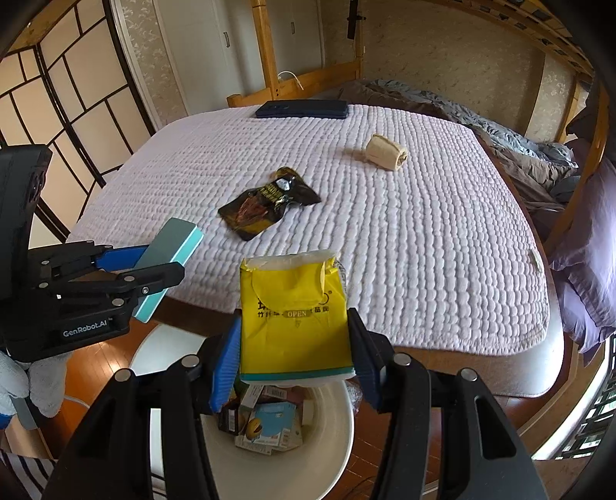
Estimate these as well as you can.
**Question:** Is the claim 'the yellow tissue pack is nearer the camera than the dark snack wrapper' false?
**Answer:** no

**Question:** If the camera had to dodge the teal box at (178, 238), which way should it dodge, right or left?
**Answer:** right

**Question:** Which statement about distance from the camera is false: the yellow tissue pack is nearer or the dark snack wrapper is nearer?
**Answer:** the dark snack wrapper is nearer

